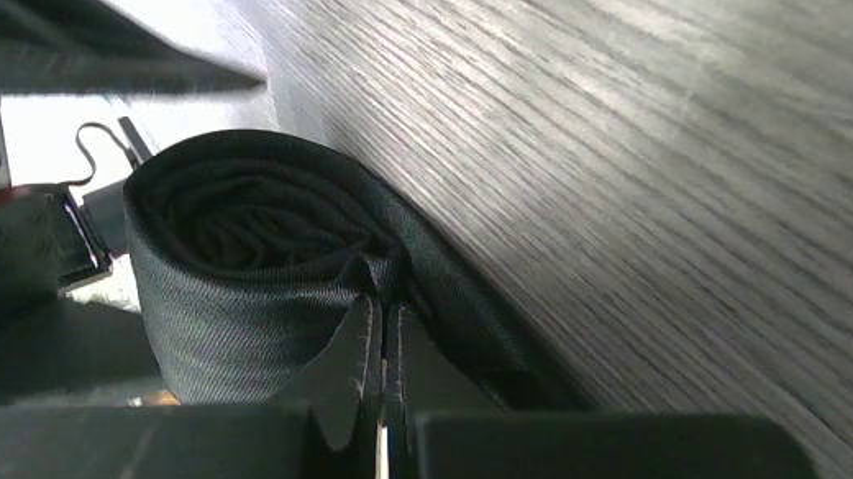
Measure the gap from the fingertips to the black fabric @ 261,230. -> 3.6 cm.
